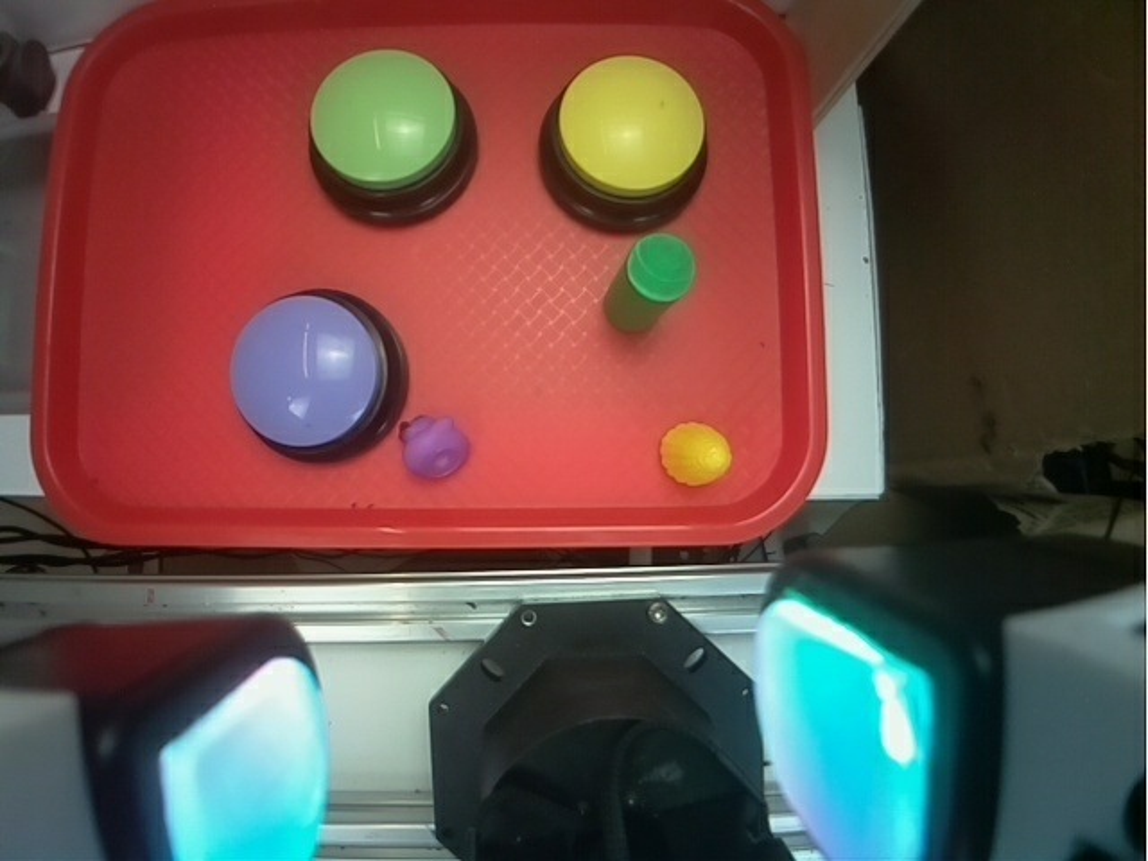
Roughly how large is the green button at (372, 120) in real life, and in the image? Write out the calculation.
Actual size ≈ 6.9 cm
Endpoints: (311, 120), (454, 120)
Size in pixels = 454 − 311 = 143 px
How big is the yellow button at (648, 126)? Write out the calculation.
Actual size ≈ 6.9 cm
Endpoints: (560, 126), (704, 126)
Size in pixels = 704 − 560 = 144 px
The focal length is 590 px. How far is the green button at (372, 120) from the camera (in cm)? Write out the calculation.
Distance = focal length × actual size ÷ size in pixels = 590 × 6.9 ÷ 143 = 28.5 cm
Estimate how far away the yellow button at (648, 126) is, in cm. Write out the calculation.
Distance = focal length × actual size ÷ size in pixels = 590 × 6.9 ÷ 144 = 28.3 cm
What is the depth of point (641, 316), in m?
0.27
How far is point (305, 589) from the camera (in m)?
0.29
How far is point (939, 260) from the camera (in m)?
0.32
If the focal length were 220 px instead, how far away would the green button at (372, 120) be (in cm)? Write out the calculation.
Distance = focal length × actual size ÷ size in pixels = 220 × 6.9 ÷ 143 = 10.6 cm
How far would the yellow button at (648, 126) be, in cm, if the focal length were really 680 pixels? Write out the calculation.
Distance = focal length × actual size ÷ size in pixels = 680 × 6.9 ÷ 144 = 32.6 cm
